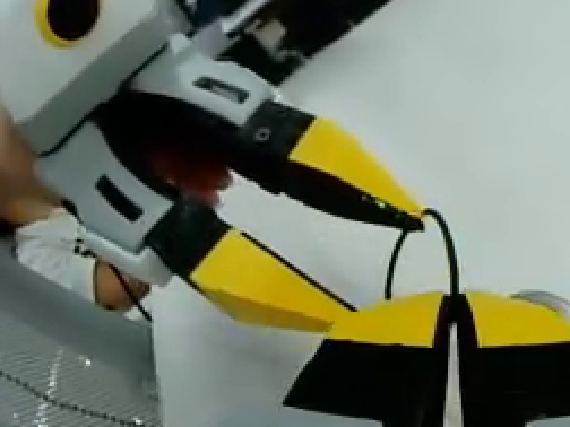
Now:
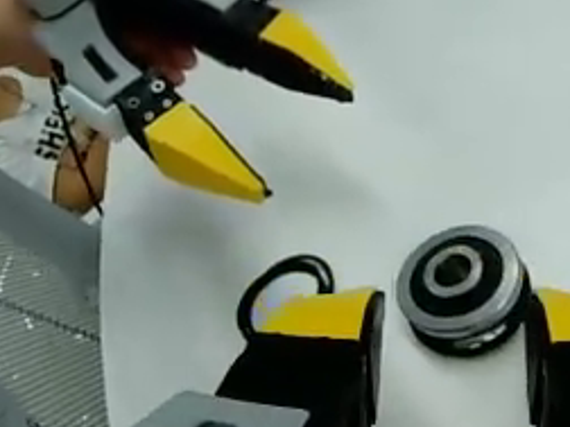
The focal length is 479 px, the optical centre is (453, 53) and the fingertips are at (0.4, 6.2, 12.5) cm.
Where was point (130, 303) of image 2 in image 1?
[193, 410]
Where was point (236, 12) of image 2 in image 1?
[259, 125]
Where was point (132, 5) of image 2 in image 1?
[142, 121]
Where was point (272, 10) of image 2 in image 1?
[302, 117]
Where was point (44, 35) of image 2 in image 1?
[45, 172]
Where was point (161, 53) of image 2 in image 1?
[189, 174]
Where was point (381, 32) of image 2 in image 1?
[404, 100]
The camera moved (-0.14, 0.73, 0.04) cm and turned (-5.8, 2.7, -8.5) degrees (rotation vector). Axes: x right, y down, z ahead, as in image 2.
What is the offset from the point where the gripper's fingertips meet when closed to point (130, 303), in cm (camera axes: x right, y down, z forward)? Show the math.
In image 1: (193, 410)
Lens distortion: too large to triangulate
Depth ≈ 18.8 cm
Right of the camera ≈ -17.4 cm
Down from the camera ≈ 13.5 cm
Offset = (right, down, depth) − fingertips = (-17.4, 13.5, 18.8) − (0.4, 6.2, 12.5) = (-17.8, 7.3, 6.3) cm
Is that point where the fingertips would close? no
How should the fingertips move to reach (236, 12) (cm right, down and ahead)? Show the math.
In image 1: (259, 125)
Lens distortion: too large to triangulate
Depth ≈ 19.9 cm
Right of the camera ≈ -9.8 cm
Down from the camera ≈ -1.9 cm
Offset = (right, down, depth) − fingertips = (-9.8, -1.9, 19.9) − (0.4, 6.2, 12.5) = (-10.2, -8.1, 7.4) cm
Is that point where the fingertips would close? no
